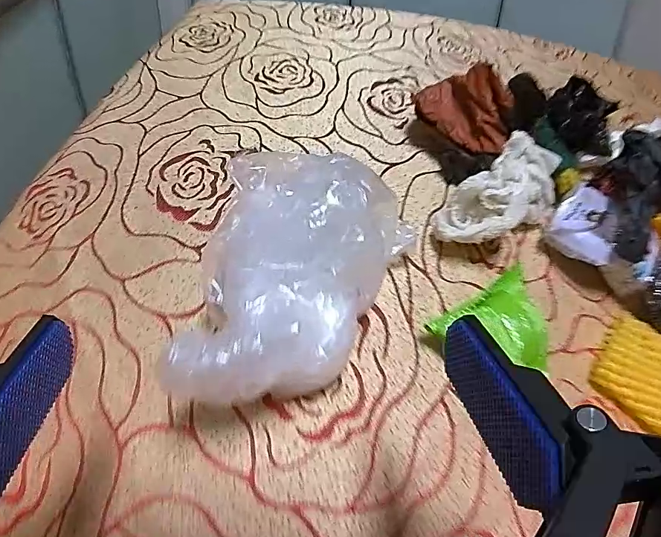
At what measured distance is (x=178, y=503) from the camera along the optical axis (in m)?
0.156

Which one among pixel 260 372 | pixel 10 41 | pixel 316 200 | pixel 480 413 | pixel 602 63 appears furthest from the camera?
pixel 602 63

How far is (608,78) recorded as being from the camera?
433mm

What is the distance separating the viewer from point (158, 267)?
8.91 inches

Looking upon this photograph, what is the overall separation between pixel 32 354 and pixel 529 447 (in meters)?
0.102

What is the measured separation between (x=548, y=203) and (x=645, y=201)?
0.063 meters

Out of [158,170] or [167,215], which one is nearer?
[167,215]

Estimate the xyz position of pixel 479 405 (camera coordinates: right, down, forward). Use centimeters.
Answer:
(3.5, 3.2, 10.0)

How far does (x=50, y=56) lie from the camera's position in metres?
0.481

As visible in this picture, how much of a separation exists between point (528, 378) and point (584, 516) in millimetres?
38

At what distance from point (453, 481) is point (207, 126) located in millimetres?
271

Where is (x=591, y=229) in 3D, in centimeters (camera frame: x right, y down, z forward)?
(15.0, -1.6, 23.1)

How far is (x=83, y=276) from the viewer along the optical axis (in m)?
0.216

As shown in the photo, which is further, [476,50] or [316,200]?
[476,50]

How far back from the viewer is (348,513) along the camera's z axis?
0.162m

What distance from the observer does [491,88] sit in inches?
10.25

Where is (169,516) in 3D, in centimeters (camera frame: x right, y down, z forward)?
(-5.7, 9.9, 15.2)

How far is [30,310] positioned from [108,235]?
0.063 meters

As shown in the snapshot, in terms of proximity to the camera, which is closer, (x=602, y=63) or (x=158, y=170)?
(x=158, y=170)

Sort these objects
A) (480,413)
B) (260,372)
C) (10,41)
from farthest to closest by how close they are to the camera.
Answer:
(10,41), (260,372), (480,413)

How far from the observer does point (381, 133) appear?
316 mm

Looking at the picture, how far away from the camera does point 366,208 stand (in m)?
0.178

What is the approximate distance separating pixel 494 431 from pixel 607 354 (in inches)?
5.98
